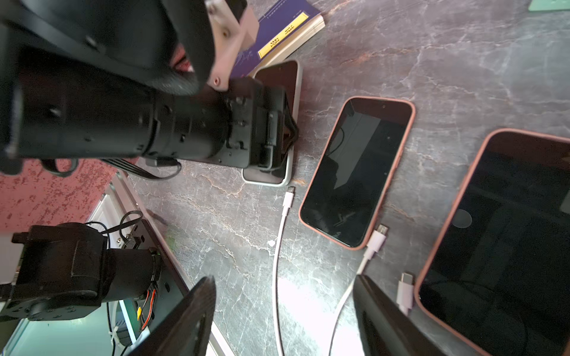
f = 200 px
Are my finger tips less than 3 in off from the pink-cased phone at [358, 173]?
no
